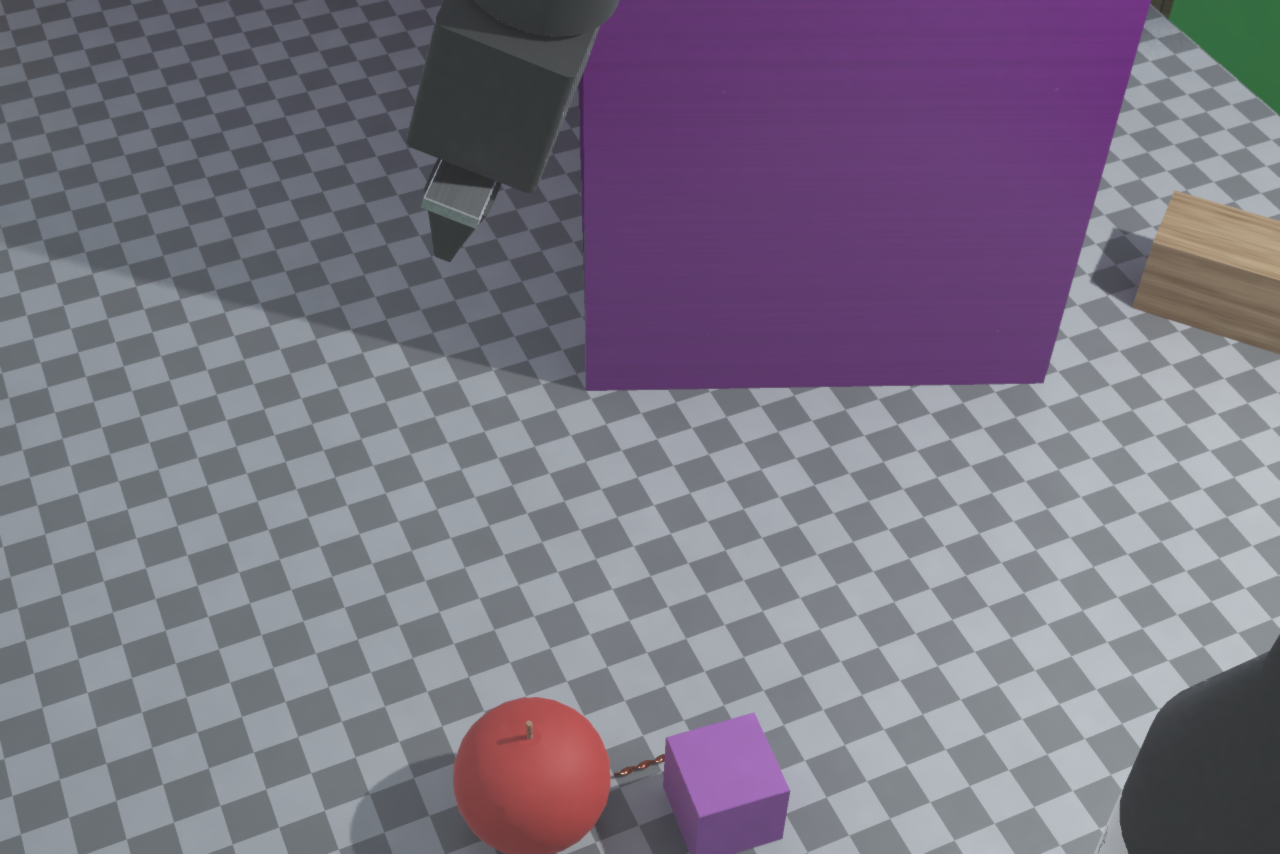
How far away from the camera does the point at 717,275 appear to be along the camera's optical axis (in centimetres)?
84.7

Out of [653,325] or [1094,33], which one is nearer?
[1094,33]

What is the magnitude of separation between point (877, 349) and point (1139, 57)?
1.246 ft

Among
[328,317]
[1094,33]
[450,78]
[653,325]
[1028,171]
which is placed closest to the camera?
[450,78]

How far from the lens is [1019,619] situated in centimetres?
80.6

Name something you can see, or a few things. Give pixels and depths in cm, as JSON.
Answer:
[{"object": "cube", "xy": [725, 787], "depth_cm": 69.4}]

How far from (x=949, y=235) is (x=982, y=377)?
4.21 inches

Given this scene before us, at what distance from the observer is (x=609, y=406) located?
2.944 ft

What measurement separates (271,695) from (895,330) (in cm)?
36.8

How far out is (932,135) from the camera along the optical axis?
788 millimetres

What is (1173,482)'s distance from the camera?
2.848ft

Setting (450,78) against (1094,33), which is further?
(1094,33)

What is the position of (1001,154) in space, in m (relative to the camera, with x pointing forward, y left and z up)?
(0.798, -0.173, 0.130)

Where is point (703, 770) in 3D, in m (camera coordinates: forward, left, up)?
(0.699, -0.027, -0.144)

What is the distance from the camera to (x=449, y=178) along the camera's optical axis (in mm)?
588

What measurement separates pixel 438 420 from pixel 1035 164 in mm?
332

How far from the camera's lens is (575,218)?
3.290 ft

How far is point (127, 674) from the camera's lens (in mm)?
774
